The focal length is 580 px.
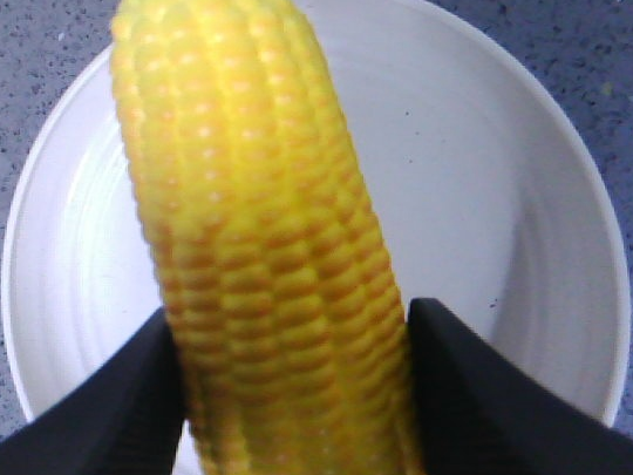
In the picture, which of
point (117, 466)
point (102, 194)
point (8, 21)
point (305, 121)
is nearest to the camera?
point (117, 466)

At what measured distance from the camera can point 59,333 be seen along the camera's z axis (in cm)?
20.8

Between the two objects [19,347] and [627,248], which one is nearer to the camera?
[627,248]

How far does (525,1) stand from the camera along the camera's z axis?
17.0cm

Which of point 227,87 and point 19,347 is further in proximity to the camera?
point 19,347

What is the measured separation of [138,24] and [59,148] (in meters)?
0.12

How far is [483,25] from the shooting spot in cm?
17.3

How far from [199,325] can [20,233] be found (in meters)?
0.13

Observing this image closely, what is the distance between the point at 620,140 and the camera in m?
0.17

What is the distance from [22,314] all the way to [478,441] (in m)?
0.18

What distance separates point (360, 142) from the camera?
17.6 cm

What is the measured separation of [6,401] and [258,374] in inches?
7.41

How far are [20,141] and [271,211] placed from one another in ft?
0.57

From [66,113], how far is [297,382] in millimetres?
146

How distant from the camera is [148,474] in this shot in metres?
0.09

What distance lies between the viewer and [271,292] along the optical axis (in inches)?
3.76

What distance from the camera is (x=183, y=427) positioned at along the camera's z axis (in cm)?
12.2

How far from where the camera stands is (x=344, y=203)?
0.10 m

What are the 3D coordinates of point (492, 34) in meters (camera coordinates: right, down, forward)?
(0.053, -0.061, 0.173)

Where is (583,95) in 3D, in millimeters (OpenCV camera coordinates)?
(77, -41, 169)

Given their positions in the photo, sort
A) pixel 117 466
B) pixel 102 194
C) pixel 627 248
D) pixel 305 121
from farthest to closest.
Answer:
pixel 102 194, pixel 627 248, pixel 305 121, pixel 117 466

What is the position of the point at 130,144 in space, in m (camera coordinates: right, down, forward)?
(-0.032, -0.016, 0.098)

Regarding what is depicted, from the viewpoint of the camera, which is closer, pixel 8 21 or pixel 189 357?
pixel 189 357
